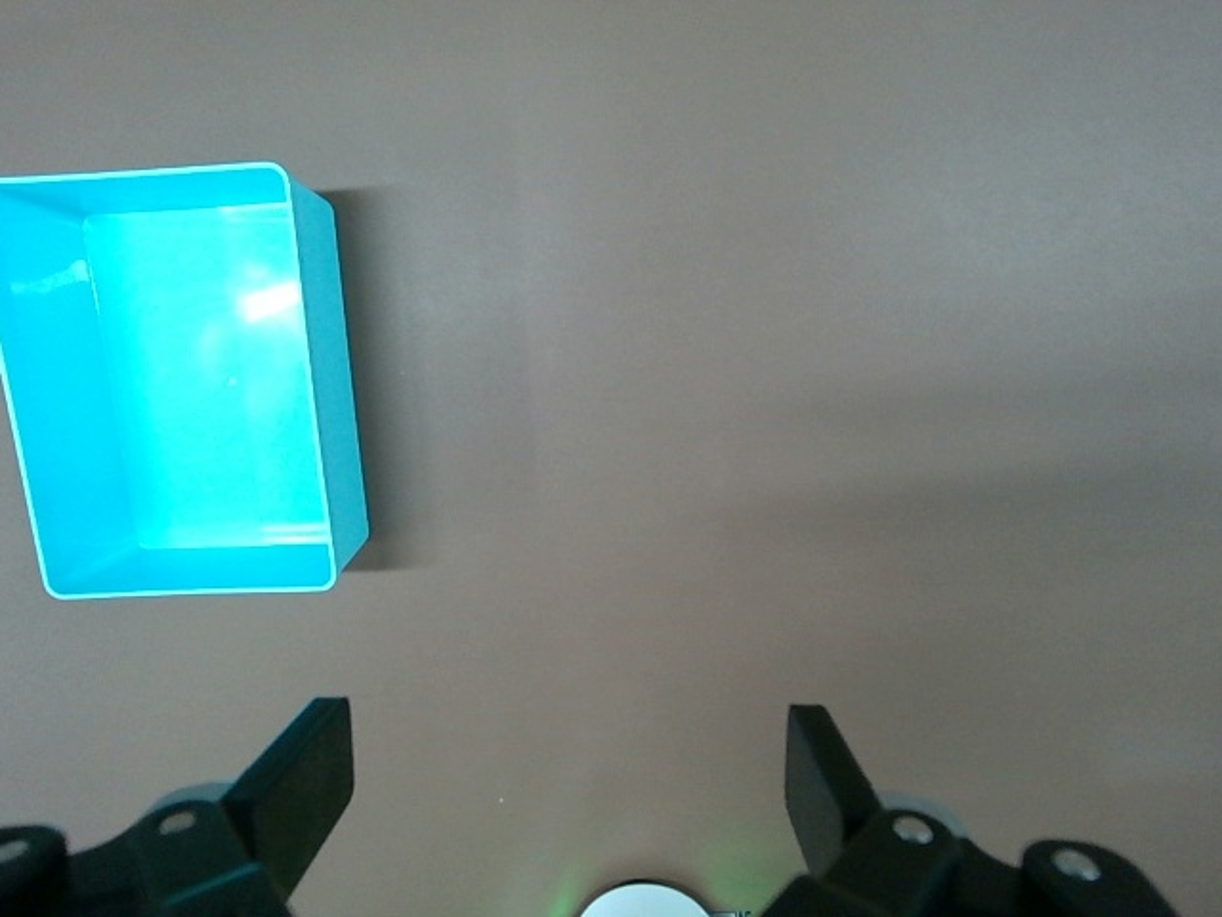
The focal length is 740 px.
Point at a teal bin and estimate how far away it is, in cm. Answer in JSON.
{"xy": [176, 371], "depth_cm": 65.3}
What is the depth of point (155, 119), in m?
0.61
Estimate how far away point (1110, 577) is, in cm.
65.8
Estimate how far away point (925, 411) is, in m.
0.64
